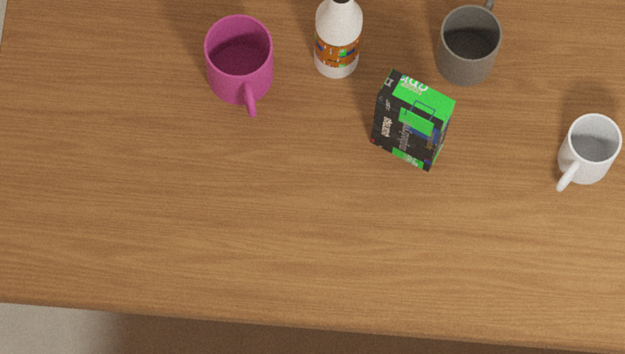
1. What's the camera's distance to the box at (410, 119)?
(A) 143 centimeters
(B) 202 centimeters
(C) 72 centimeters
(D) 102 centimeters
B
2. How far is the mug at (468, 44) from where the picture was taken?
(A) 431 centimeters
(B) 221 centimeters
B
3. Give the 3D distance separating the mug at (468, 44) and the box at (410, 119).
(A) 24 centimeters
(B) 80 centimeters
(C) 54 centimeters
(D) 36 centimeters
A
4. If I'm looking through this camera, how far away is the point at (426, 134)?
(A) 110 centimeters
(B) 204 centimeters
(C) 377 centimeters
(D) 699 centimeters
B
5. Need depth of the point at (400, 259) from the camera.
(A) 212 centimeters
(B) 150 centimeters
A
